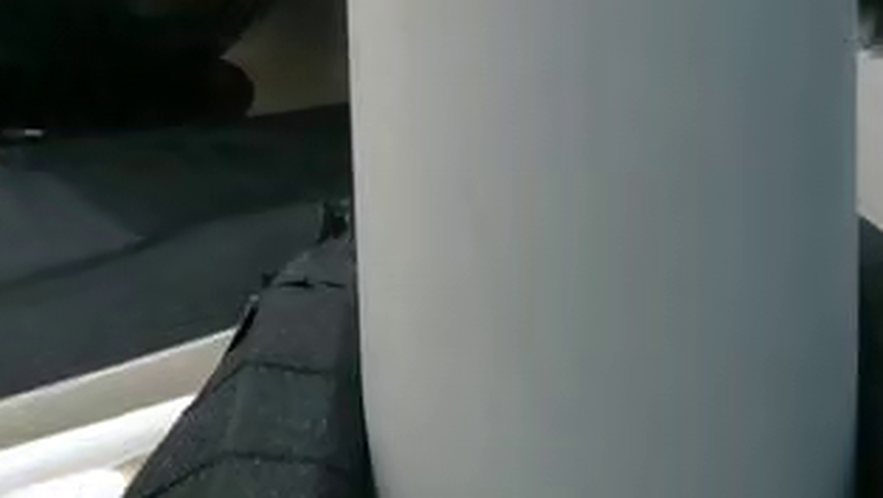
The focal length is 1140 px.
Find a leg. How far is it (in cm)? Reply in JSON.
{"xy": [597, 156], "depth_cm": 6.2}
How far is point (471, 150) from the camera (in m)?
0.063
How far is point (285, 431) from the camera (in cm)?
6.6
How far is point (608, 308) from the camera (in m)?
0.062
